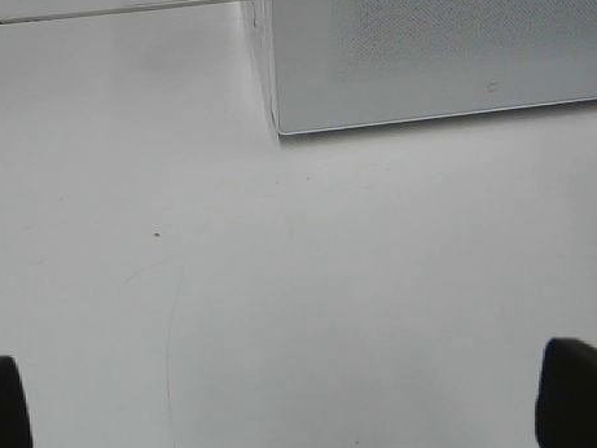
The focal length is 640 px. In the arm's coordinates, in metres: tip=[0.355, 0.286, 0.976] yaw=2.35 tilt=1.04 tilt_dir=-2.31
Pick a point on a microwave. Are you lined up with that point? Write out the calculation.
Microwave: at (361, 45)
Where the gripper would land, going straight down: below the picture
Error right in the picture ≈ 0.046 m
Error up in the picture ≈ 0.341 m
Picture right, in the arm's axes = (cos(yaw), sin(yaw)) = (cos(2.35), sin(2.35)) = (-0.703, 0.711)
Picture up, in the arm's axes = (-sin(yaw), cos(yaw)) = (-0.711, -0.703)
Move = error right × picture right + error up × picture up = 0.046 × (-0.703, 0.711) + 0.341 × (-0.711, -0.703) = (-0.275, -0.207) m
Goal = tip + move = (0.355, 0.286) + (-0.275, -0.207) = (0.080, 0.079) m
Distance to move = √((-0.275)² + (-0.207)²) = 0.344 m
Lined up (within 0.02 m)? 0.344 ≥ 0.02, so no
